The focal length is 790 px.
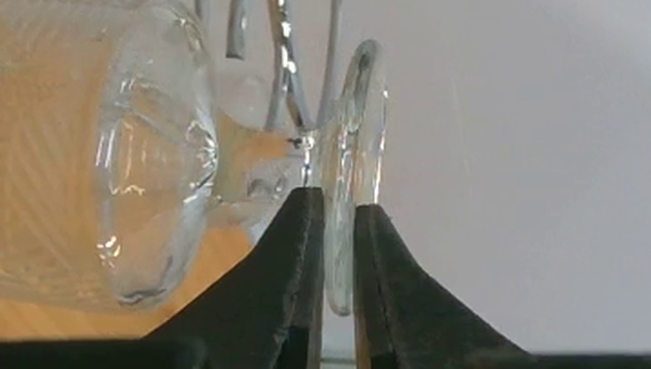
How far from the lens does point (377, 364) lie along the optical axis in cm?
7.6

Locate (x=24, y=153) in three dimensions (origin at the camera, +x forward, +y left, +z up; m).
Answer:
(0.141, 0.054, 0.006)

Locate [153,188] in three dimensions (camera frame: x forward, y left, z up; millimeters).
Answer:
(152, 33, -1)

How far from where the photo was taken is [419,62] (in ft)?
2.107

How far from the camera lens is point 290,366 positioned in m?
0.075

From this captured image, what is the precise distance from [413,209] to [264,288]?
70.8 cm

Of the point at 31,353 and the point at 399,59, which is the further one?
the point at 399,59

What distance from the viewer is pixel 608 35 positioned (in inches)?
23.14

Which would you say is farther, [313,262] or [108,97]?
[108,97]

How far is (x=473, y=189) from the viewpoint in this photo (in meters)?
0.759

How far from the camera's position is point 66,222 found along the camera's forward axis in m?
0.144

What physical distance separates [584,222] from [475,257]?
0.419ft

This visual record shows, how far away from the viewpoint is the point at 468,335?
0.085m

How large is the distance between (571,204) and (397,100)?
8.14 inches

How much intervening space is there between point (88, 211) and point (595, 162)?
2.055 feet

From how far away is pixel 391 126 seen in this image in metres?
0.712

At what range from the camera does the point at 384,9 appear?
1.989 ft

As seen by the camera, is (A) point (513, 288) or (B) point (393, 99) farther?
(A) point (513, 288)

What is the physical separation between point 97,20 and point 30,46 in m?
0.014

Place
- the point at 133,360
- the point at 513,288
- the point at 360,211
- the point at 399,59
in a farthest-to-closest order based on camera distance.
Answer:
the point at 513,288
the point at 399,59
the point at 360,211
the point at 133,360

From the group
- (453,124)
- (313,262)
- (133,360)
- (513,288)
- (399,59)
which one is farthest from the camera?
(513,288)

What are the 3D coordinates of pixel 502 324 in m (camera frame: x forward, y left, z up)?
(0.946, -0.212, -0.165)

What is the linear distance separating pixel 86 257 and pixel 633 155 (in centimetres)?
62.3
